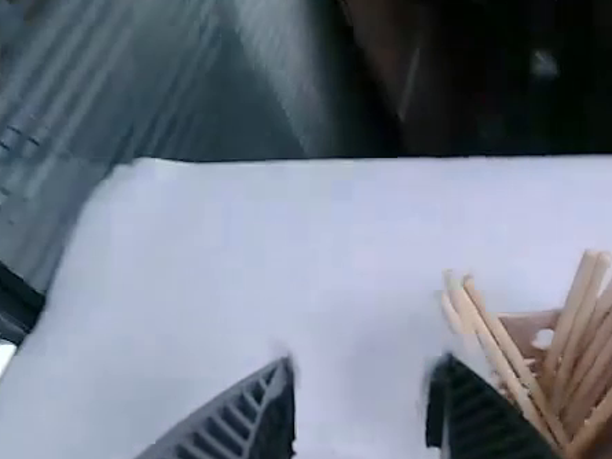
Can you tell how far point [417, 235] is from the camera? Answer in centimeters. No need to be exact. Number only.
49

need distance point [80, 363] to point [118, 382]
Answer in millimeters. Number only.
42

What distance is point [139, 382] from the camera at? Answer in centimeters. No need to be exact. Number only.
48

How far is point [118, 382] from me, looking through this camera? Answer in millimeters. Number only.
482

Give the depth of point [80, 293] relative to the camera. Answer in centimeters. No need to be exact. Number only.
54

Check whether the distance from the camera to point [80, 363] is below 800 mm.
Yes

